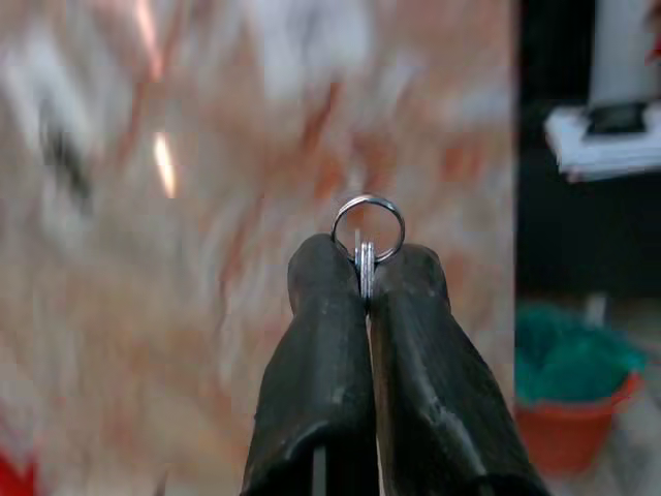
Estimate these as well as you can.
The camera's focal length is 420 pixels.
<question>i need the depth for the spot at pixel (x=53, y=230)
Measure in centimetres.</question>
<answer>approximately 48.0 centimetres</answer>
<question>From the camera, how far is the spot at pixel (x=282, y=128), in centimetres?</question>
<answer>approximately 37.3 centimetres</answer>
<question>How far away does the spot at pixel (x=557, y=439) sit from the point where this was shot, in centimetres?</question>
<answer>approximately 80.3 centimetres</answer>
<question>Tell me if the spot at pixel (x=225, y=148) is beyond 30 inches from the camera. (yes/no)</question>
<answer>no</answer>
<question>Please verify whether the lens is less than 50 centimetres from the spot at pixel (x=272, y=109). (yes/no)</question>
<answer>yes</answer>
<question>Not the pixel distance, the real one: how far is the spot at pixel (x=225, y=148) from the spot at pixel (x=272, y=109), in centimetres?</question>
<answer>approximately 6.2 centimetres</answer>
